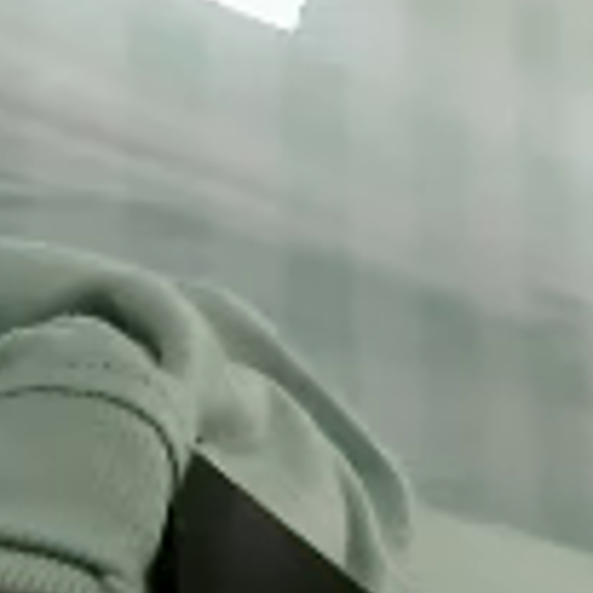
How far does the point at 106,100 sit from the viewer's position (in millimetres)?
466

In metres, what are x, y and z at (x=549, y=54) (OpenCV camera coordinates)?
(0.120, -0.116, 0.675)

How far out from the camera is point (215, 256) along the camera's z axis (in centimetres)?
49.8

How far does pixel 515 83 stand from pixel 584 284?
9.8 cm

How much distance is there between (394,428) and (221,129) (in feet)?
0.45

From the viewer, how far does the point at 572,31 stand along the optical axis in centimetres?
69.5

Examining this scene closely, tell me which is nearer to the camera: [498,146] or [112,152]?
[112,152]

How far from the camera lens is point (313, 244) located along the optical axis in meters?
0.54

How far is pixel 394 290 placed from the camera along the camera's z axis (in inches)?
22.33

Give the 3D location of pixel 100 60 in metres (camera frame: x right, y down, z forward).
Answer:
(-0.066, -0.081, 0.466)

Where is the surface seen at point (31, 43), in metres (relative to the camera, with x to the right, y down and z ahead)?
(-0.086, -0.083, 0.446)

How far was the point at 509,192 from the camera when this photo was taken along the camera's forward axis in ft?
2.07

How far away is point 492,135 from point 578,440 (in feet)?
0.46

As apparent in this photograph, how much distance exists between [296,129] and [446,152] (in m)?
0.09

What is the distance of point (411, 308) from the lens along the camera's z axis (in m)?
0.57

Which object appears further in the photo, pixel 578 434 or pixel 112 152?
pixel 578 434

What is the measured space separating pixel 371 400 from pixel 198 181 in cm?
11.3

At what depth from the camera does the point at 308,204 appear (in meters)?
0.54

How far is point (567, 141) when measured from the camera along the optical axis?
0.67 m

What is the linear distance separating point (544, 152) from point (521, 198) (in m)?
0.03
